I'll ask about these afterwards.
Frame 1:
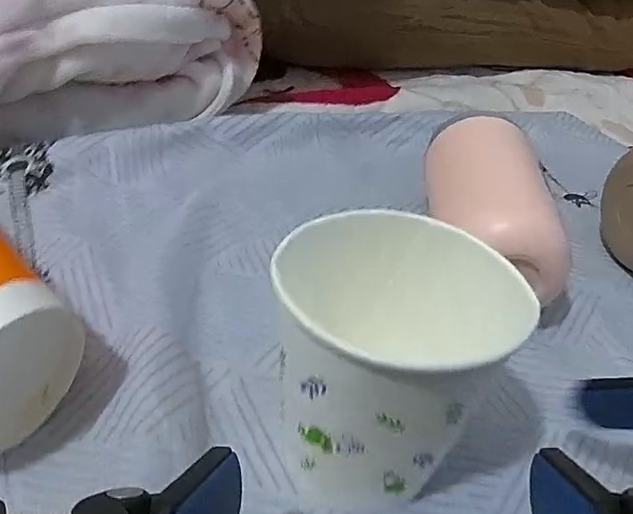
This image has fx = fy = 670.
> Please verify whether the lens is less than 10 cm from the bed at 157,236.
no
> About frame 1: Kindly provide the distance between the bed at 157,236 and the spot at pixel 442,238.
Approximately 15.5 cm.
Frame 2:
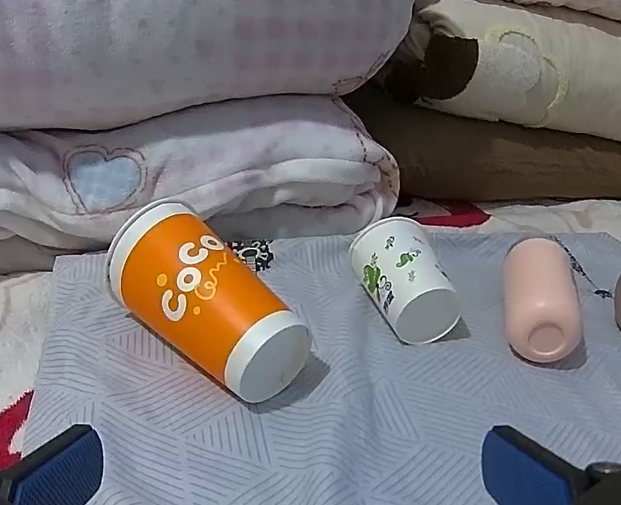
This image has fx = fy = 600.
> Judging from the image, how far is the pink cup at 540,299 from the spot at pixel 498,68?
Roughly 33.7 cm.
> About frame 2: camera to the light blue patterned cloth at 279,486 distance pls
Estimated at 30.2 cm.
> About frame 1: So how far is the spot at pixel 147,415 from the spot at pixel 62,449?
They're about 3.3 cm apart.
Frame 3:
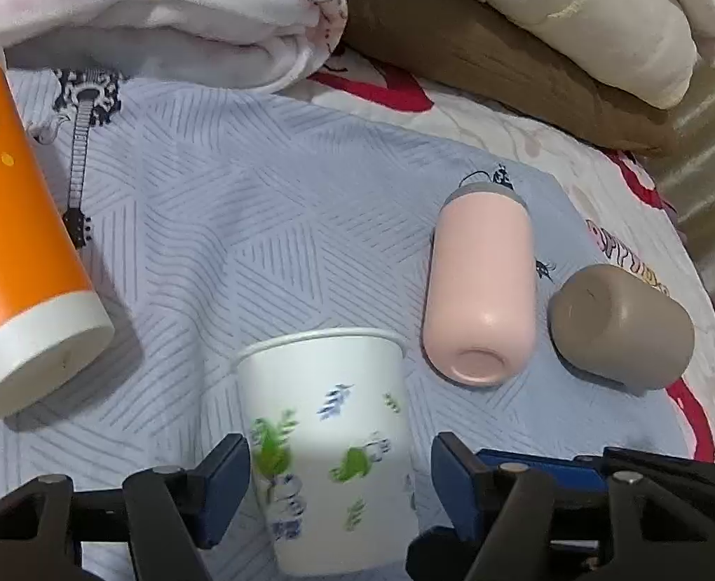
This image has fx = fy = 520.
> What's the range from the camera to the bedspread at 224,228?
About 25.5 cm from the camera.
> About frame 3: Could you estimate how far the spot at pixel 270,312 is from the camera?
Maybe 24.5 cm.
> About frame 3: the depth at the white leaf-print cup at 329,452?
Looks like 16.3 cm.
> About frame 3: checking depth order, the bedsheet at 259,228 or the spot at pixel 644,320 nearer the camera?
The bedsheet at 259,228 is closest.
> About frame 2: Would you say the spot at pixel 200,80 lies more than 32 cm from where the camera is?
yes
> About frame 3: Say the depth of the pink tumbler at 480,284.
26.0 cm from the camera.
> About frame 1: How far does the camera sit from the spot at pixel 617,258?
It's roughly 35.7 cm from the lens.
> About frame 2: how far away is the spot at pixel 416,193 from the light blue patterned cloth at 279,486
48.0 cm
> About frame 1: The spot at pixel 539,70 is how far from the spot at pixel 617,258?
Somewhere around 36.8 cm.
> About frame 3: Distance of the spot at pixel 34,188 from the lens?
Looks like 14.8 cm.
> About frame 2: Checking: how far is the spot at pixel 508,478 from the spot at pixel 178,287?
That's roughly 27.1 cm.
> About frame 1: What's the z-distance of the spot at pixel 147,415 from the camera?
Close to 21.4 cm.
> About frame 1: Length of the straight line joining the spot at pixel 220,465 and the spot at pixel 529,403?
My estimate is 17.0 cm.
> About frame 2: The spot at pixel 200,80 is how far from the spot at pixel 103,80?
roughly 7.9 cm
